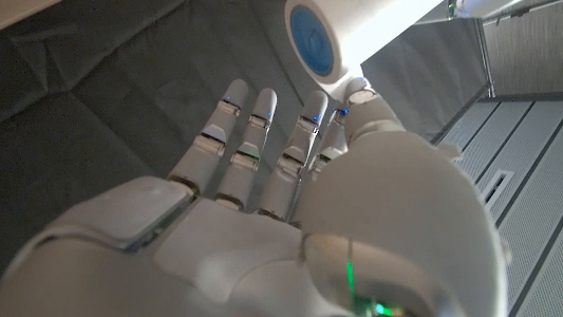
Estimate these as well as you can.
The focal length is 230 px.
Operator: is pixel (525, 164) behind pixel (536, 73) depth-wise
Robot: No
Operator: Pixel (450, 42) or pixel (34, 155), which one's closer? Answer in a sentence.
Robot: It's pixel (34, 155).
Operator: How far is pixel (105, 152) from pixel (450, 42)? Give it in millimeters. Tell me briefly.
Robot: Straight line: 1064 mm.
